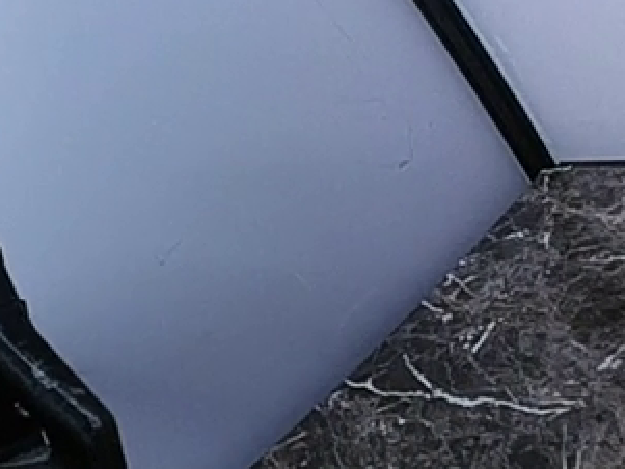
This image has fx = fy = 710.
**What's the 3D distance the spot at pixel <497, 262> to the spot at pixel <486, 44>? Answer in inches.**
10.4 in

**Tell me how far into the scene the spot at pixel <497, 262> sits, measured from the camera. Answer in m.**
0.731 m

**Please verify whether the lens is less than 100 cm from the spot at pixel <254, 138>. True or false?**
True

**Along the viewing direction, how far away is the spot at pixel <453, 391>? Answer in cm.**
60.4 cm

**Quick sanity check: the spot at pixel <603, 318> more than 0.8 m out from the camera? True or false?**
False

